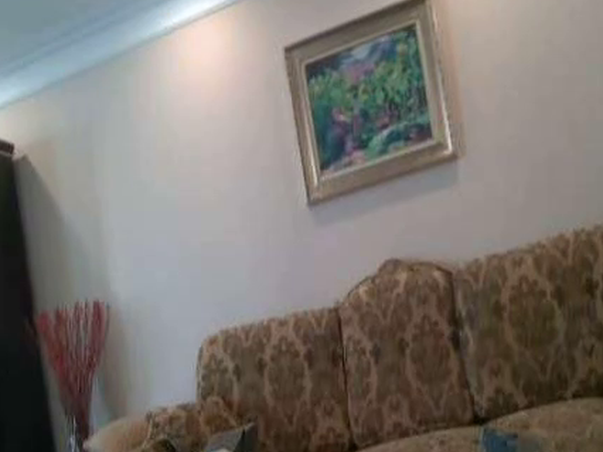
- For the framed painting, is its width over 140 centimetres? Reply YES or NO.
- NO
